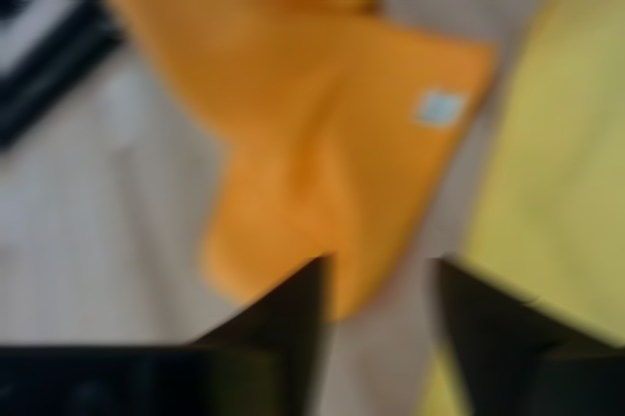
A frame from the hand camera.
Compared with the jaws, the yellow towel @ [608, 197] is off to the right.
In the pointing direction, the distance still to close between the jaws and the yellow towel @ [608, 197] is 7 cm.
